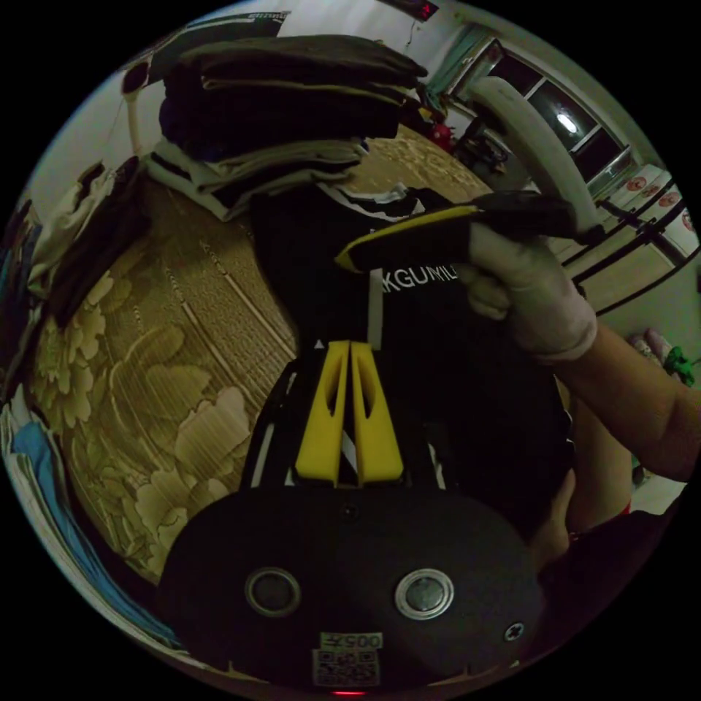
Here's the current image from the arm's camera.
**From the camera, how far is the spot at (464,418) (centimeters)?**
22.4 cm.

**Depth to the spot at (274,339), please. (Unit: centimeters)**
19.6 cm.

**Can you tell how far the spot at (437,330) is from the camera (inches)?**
9.7 in.

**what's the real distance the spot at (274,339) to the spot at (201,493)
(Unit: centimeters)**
17.0 cm.

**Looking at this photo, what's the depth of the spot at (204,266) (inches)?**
7.4 in.

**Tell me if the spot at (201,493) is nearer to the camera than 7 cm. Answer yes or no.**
No.

